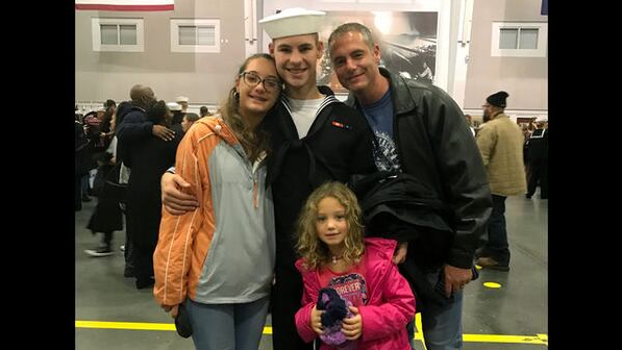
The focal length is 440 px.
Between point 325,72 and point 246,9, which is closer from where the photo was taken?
point 325,72

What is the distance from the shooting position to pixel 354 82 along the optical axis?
1.68m

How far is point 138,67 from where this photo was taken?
25.8 ft

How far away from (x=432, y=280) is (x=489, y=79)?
7.29 metres

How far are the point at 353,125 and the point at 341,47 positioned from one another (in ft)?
0.97

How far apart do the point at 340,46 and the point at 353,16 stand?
5.89 m

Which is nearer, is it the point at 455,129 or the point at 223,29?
the point at 455,129

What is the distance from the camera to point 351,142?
5.37 ft

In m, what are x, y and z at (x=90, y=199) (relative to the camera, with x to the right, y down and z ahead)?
(-4.06, 0.45, 8.15)

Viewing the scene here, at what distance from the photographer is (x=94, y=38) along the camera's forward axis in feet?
24.6

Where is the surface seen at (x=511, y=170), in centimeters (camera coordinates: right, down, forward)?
(214, -5, 473)

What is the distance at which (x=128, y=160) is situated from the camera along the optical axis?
4.14m

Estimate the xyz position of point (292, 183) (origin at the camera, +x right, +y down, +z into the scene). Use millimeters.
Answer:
(-69, 33, 1628)

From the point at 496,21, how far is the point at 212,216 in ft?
25.2

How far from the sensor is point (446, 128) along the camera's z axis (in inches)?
65.9

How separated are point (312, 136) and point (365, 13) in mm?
6336

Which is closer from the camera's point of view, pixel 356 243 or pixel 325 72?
pixel 356 243

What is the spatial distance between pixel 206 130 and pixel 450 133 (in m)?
0.90

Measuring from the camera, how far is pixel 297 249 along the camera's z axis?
5.34 feet

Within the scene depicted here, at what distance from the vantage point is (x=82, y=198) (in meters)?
7.99

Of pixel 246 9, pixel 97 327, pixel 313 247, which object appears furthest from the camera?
pixel 246 9

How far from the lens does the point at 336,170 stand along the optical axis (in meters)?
1.63

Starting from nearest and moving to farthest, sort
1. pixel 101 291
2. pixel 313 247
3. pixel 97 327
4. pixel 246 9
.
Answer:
pixel 313 247 → pixel 97 327 → pixel 101 291 → pixel 246 9
